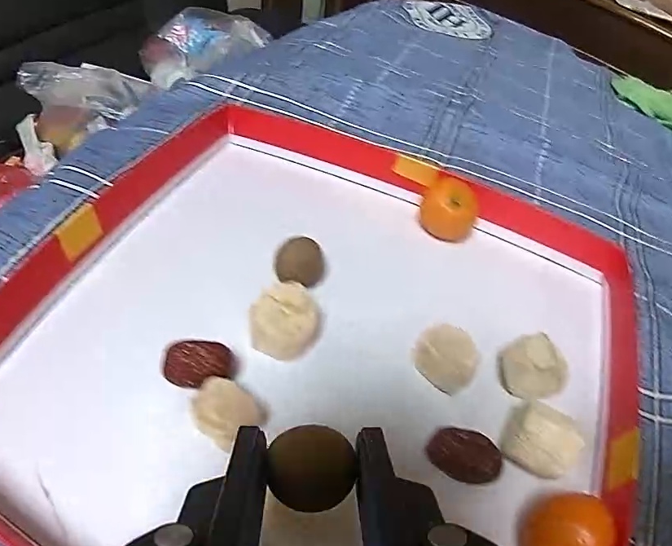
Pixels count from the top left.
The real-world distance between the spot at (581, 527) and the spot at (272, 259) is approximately 171 millimetres.
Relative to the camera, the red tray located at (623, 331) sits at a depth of 212 millimetres.
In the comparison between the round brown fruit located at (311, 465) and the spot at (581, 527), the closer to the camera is the round brown fruit located at (311, 465).
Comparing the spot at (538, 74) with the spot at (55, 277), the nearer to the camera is the spot at (55, 277).
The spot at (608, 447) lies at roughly 176 millimetres from the camera.
